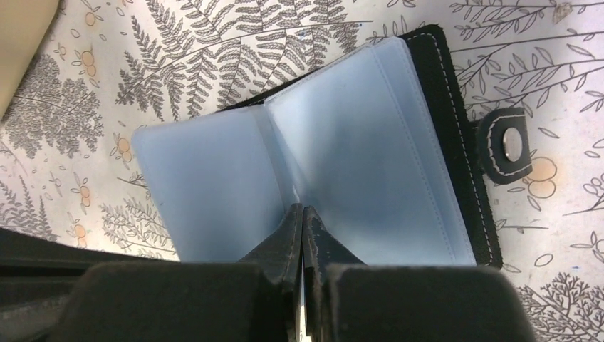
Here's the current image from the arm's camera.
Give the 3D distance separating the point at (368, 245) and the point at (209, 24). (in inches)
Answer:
5.4 inches
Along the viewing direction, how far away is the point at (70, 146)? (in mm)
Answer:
223 millimeters
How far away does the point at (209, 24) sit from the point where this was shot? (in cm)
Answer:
15.8 centimeters
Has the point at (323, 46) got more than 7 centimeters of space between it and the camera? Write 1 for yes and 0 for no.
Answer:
1
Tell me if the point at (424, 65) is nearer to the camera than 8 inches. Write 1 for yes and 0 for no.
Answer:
1
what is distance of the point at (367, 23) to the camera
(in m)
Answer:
0.130 meters
